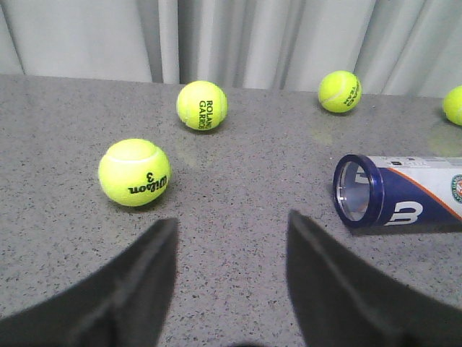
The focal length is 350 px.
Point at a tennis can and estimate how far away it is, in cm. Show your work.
Position in the image: (379, 191)
Edges: (397, 157), (397, 225)
Size in pixels = 225 - 157 = 68 px
True size ~ 6.7 cm
Distance = focal length * true size / size in pixels = 350 * 6.7 / 68 = 34.5 cm
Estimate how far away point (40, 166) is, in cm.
40.3
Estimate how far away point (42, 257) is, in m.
0.311
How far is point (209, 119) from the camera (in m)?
0.465
